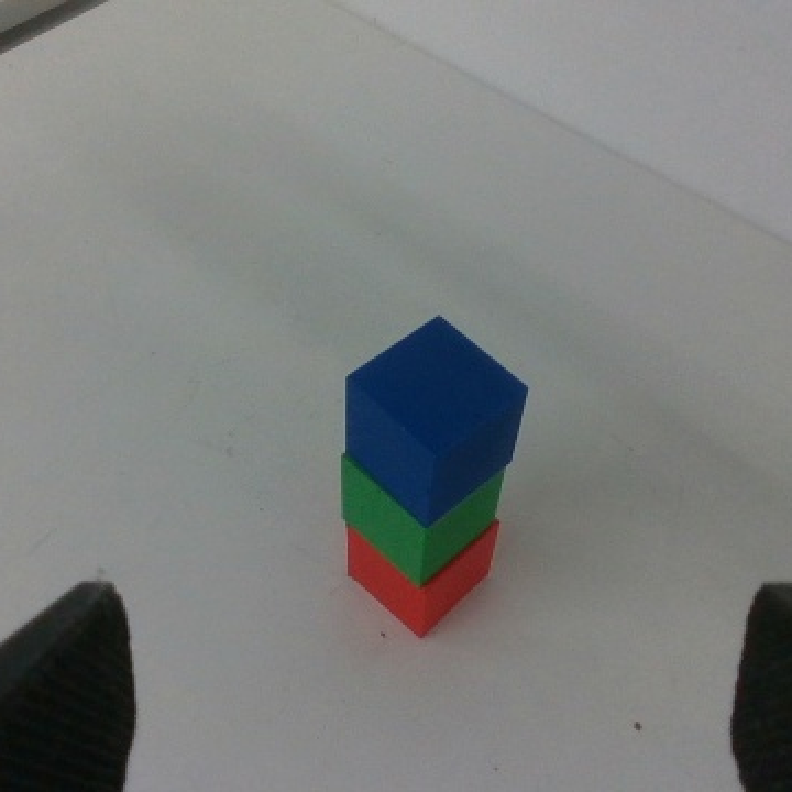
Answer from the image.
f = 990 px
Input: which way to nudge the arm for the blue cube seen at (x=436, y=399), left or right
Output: For the blue cube seen at (x=436, y=399), it's right.
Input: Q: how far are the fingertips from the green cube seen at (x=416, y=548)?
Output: Something like 29.7 centimetres.
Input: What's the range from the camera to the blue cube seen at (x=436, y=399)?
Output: 37.1 centimetres or so.
